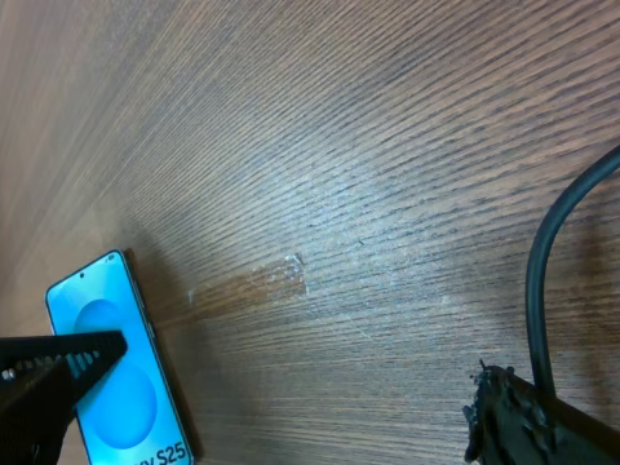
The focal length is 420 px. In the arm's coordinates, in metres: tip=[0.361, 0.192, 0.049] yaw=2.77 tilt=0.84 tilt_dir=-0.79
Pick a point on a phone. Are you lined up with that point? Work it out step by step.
Phone: pixel (128, 415)
Spot straight below the gripper: (406, 323)
Error right in the picture ≈ -0.162 m
Error up in the picture ≈ -0.092 m
Picture right, in the arm's axes = (cos(yaw), sin(yaw)) = (cos(2.77), sin(2.77)) = (-0.932, 0.363)
Picture up, in the arm's axes = (-sin(yaw), cos(yaw)) = (-0.363, -0.932)
Move = error right * picture right + error up * picture up = -0.162 * (-0.932, 0.363) + (-0.092) * (-0.363, -0.932) = (0.184, 0.027) m
New position = tip + move = (0.361, 0.192) + (0.184, 0.027) = (0.545, 0.219) m
Length of the move = sqrt(0.184^2 + 0.027^2) = 0.186 m
Lined up (within 0.02 m)? 0.186 >= 0.02, so no
